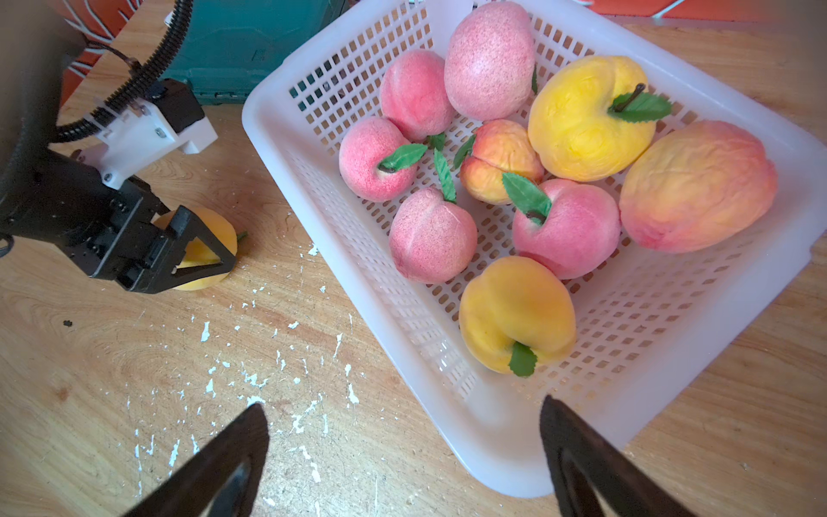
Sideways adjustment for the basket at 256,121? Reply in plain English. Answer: Roughly 13.2 cm to the left.
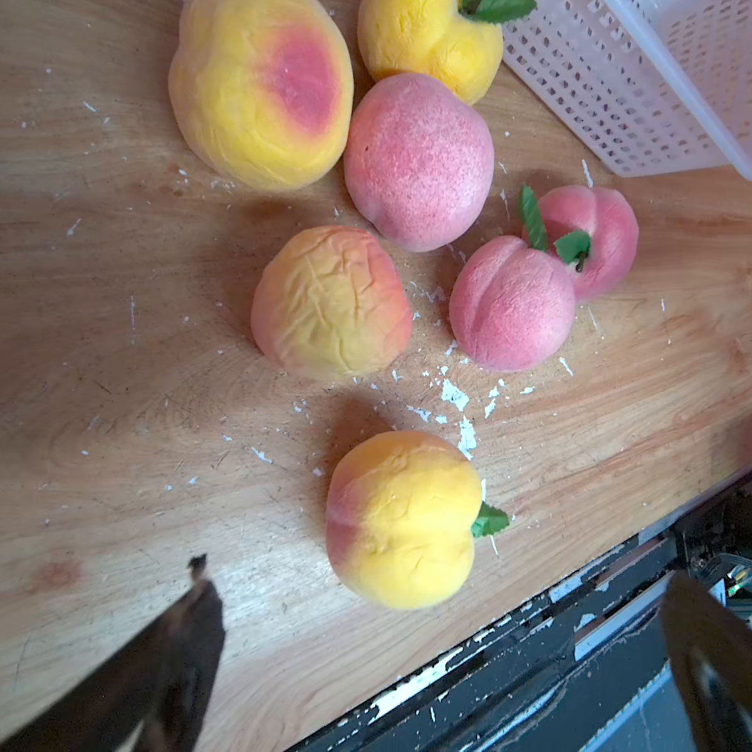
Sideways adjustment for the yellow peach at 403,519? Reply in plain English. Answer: Roughly 1.1 cm to the left.
